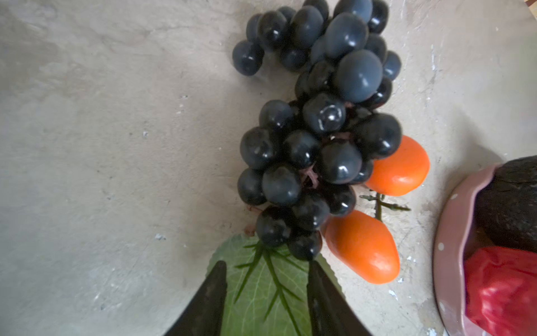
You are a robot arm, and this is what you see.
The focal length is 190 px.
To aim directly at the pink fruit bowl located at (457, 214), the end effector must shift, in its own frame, down.
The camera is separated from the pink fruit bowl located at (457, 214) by 6.6 inches.
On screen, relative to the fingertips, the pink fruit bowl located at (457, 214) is higher.
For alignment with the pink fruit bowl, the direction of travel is right.
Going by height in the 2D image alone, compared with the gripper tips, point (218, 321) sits lower.
